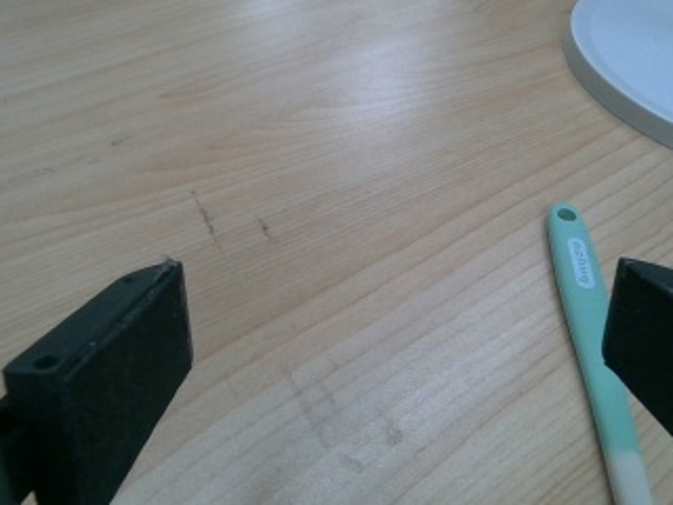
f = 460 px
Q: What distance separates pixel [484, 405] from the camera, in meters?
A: 0.156 meters
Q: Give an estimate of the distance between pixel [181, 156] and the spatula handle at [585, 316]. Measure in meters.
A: 0.197 meters
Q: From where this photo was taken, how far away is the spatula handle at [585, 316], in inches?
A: 6.5 inches
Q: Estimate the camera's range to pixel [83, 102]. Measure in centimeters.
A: 26.1 centimeters
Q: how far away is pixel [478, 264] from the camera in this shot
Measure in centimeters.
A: 19.1 centimeters
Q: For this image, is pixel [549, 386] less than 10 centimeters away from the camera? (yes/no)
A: no
